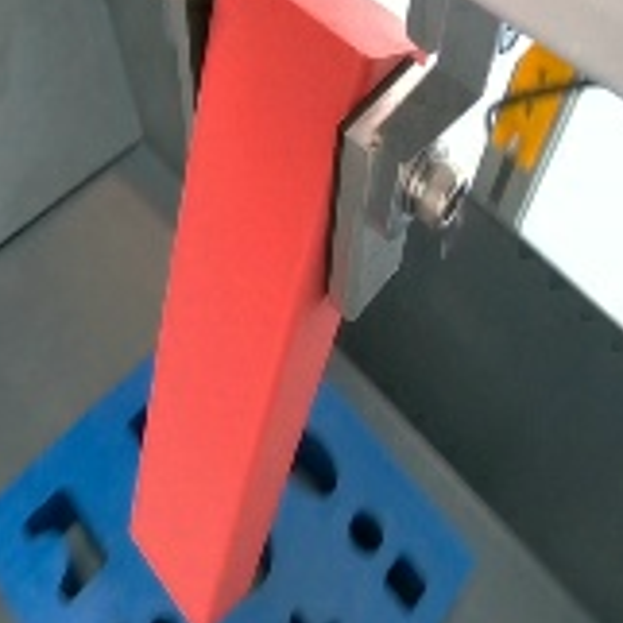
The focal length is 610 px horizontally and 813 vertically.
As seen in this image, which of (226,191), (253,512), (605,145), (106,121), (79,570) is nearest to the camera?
(226,191)

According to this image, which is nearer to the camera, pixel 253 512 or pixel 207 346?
pixel 207 346

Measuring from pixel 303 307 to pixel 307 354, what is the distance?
0.02 meters

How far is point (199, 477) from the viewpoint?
0.18 meters

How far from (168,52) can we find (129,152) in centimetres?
9.0

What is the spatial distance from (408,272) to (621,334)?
14.1 centimetres

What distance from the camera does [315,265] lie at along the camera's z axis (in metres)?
0.14

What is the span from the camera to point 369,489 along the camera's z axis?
1.331 ft

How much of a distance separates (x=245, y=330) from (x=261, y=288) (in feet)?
0.04

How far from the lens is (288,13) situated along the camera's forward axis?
0.394 ft

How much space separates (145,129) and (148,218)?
0.08 metres

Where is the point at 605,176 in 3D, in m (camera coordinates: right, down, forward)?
(0.220, -0.076, 0.472)

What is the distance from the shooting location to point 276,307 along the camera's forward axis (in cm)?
14.3

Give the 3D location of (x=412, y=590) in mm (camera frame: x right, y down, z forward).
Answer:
(65, 137, 400)

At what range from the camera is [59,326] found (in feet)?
1.58

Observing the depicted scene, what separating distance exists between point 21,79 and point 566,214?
470 millimetres

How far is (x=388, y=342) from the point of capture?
1.570 feet

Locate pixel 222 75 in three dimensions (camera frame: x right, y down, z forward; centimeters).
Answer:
(-2.0, -3.9, 13.2)

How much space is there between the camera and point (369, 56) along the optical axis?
0.377ft

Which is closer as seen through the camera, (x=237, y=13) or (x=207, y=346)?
(x=237, y=13)

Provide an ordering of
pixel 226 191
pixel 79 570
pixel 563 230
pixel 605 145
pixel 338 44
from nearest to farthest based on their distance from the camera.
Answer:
1. pixel 338 44
2. pixel 226 191
3. pixel 79 570
4. pixel 605 145
5. pixel 563 230

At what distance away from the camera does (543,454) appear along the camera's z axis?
0.43 m

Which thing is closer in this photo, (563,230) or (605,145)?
(605,145)
